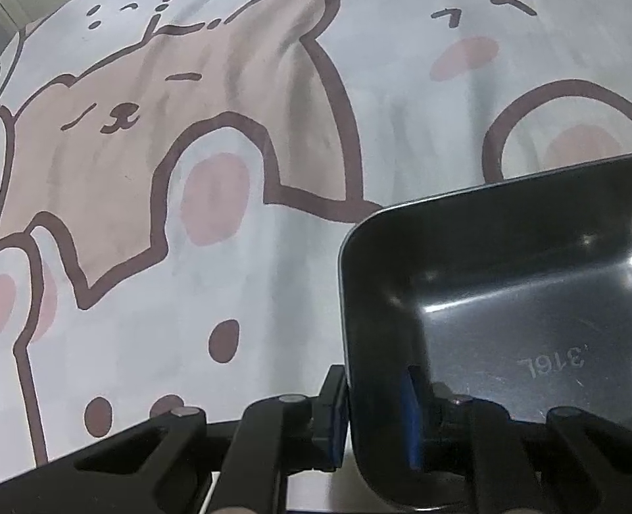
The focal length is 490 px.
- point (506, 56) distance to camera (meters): 0.266
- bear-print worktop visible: 1
